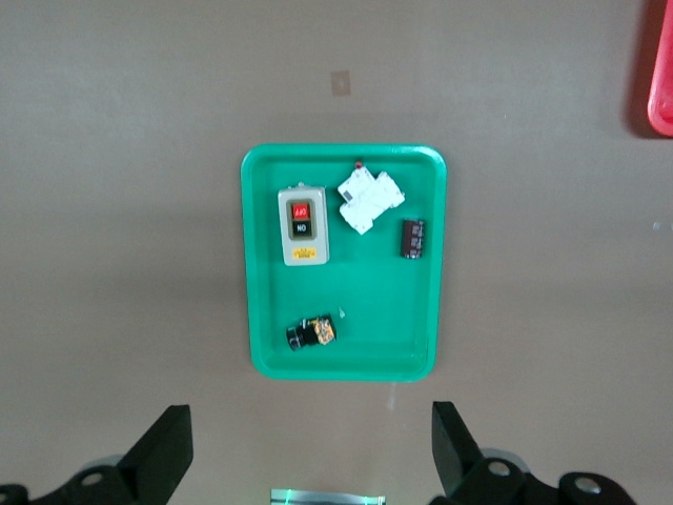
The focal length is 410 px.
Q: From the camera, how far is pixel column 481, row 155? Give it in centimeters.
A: 53.7 cm.
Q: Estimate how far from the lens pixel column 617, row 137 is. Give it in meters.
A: 0.525 m.
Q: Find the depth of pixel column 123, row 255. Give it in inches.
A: 23.2 in.
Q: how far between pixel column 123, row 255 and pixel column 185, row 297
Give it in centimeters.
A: 10.7 cm.
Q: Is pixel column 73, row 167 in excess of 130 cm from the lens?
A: No.
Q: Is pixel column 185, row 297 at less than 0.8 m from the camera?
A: Yes.
